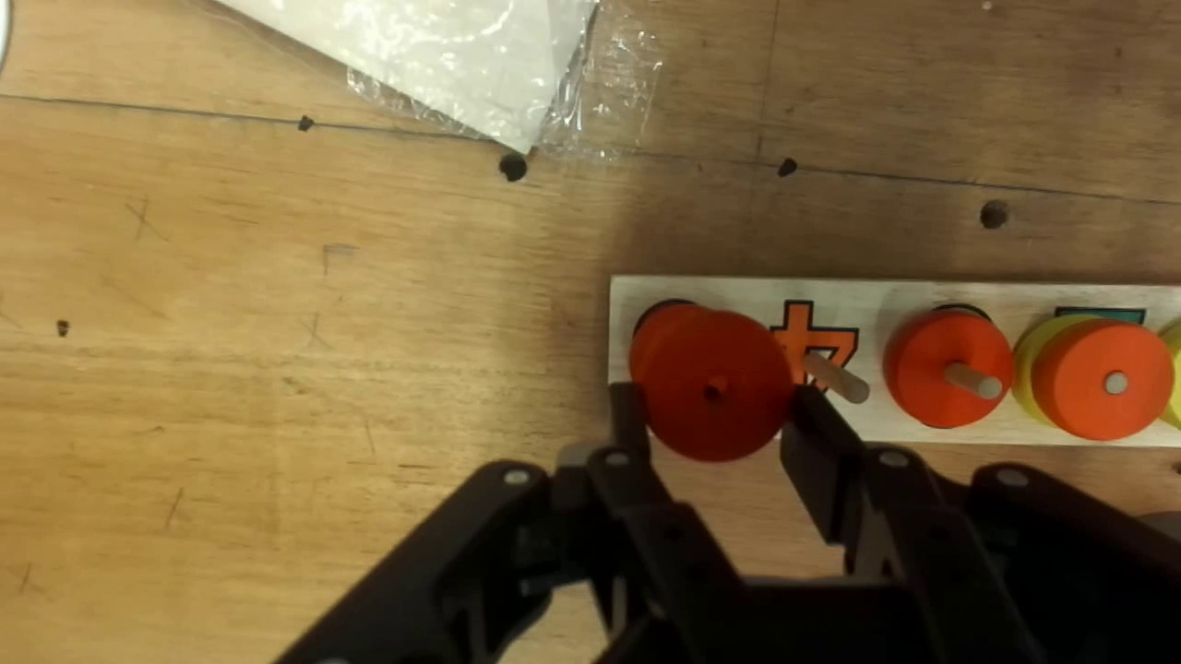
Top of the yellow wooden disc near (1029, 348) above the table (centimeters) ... 1.6
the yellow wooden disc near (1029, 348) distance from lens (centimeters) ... 21.7
